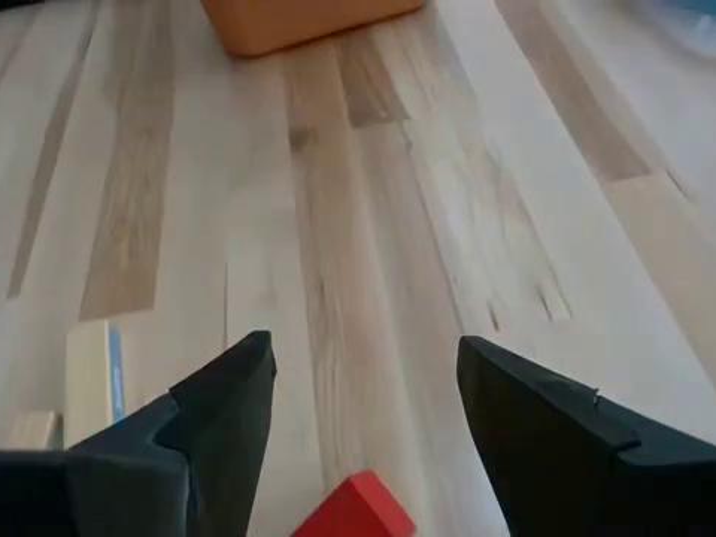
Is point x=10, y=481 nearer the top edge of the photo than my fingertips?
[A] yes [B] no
[B] no
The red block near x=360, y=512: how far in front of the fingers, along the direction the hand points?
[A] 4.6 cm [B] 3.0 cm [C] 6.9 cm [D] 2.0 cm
[A] 4.6 cm
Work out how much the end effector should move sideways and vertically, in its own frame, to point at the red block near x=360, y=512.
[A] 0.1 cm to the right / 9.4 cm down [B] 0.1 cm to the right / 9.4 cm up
[A] 0.1 cm to the right / 9.4 cm down
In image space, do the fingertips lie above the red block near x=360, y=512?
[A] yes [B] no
[A] yes
